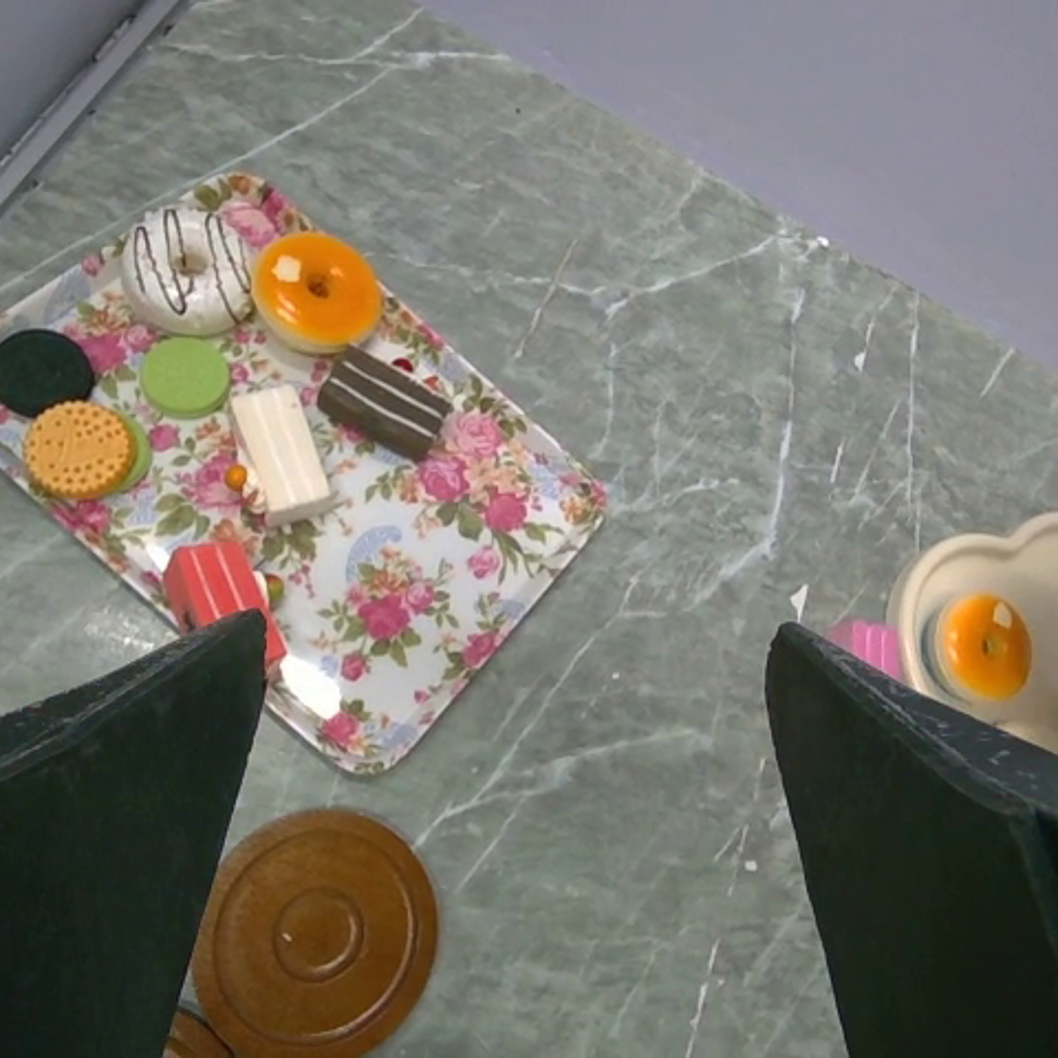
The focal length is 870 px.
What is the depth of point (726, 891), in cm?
46.6
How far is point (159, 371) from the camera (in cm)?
44.7
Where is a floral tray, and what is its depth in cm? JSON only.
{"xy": [411, 583], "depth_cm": 46.2}
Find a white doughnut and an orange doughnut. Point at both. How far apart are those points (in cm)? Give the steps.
White doughnut: at (186, 265), depth ~ 46.5 cm
Orange doughnut: at (318, 296), depth ~ 47.9 cm
Offset across the image ~ 7.0 cm
Depth offset = 47.9 - 46.5 = 1.4 cm
Distance = sqrt(offset across the image**2 + depth offset**2) = sqrt(7.0**2 + 1.4**2) = 7.1 cm
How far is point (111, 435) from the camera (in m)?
0.42
